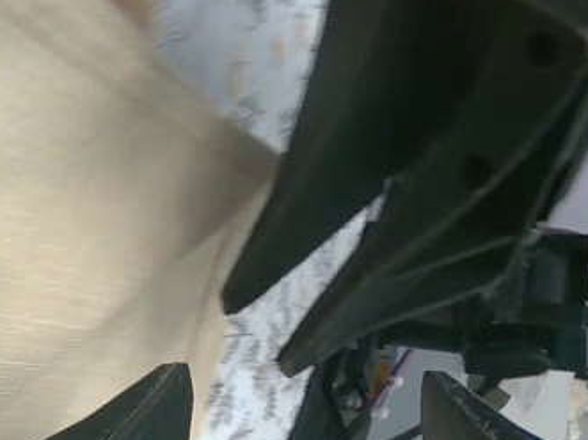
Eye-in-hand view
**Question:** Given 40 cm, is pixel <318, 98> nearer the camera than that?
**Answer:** yep

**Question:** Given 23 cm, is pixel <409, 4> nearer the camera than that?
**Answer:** yep

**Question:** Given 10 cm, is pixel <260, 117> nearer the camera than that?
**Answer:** nope

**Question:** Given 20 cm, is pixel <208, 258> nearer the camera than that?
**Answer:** nope

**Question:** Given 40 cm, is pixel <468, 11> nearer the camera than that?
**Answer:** yep

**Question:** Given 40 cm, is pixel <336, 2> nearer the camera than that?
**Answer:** yep

